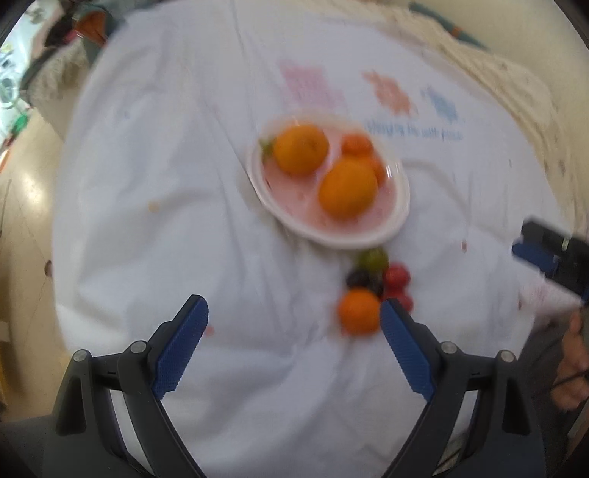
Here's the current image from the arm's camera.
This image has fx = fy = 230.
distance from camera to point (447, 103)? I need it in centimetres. about 41.1 cm
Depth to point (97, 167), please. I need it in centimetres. about 19.4 cm
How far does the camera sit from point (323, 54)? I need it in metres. about 0.380 m
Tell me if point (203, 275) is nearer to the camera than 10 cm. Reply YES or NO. NO
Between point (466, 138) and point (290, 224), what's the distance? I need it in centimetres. about 45.4 cm
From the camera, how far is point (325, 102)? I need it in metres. about 0.327 m
